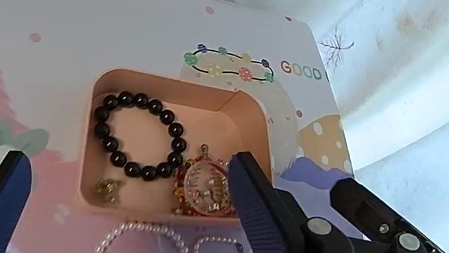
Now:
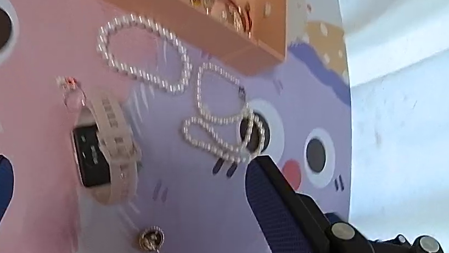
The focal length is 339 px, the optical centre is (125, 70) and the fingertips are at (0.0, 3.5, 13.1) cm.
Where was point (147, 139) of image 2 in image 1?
out of view
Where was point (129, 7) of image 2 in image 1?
[118, 217]
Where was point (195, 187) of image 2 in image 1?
out of view
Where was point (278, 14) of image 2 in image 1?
[263, 161]
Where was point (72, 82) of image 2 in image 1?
out of view
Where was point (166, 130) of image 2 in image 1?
out of view
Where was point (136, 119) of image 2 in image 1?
out of view
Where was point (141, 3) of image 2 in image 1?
[128, 211]
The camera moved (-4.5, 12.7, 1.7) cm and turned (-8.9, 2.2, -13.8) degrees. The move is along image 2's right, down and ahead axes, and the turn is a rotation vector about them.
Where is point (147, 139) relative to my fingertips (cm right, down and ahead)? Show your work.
In image 1: out of view, so can't triangulate
Estimated depth ≈ 24.9 cm
Right of the camera = (x − centre x) × depth / focal length = (147 − 125) × 24.9 / 339 = 1.6 cm
Down from the camera = (y − centre y) × depth / focal length = (139 − 70) × 24.9 / 339 = 5.1 cm
Offset = (right, down, depth) − fingertips = (1.6, 5.1, 24.9) − (0.0, 3.5, 13.1) = (1.6, 1.6, 11.8) cm
Between the fingers? no
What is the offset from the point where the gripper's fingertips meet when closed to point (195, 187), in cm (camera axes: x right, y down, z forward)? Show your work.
In image 1: out of view, so can't triangulate
Estimated depth ≈ 25.3 cm
Right of the camera ≈ 5.5 cm
Down from the camera ≈ 9.2 cm
Offset = (right, down, depth) − fingertips = (5.5, 9.2, 25.3) − (0.0, 3.5, 13.1) = (5.5, 5.7, 12.2) cm
Between the fingers? no
